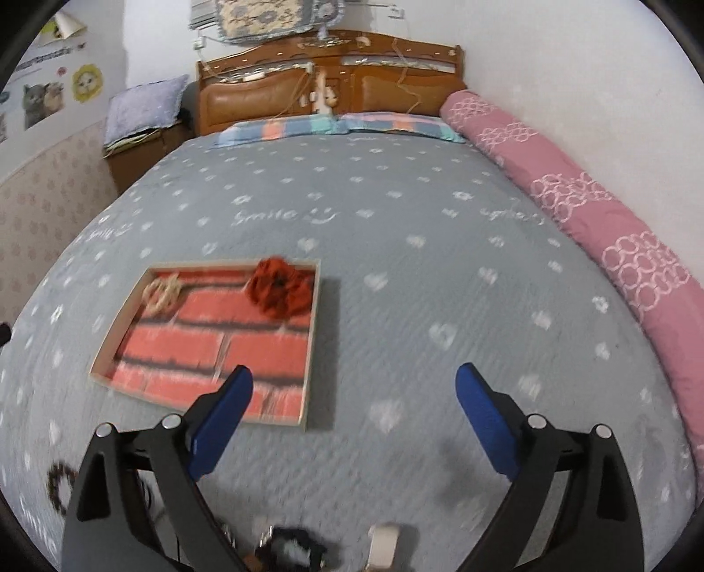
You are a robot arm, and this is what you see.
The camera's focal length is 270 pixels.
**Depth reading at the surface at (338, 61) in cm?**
127.0 centimeters

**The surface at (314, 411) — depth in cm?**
27.5 centimeters

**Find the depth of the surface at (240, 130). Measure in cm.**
113.4 centimeters

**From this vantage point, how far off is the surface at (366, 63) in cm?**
129.0 centimeters

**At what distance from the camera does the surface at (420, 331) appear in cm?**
35.1 centimeters

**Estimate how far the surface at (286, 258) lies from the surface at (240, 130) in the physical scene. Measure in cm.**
111.4 centimeters

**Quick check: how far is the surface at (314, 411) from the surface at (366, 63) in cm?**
188.0 centimeters

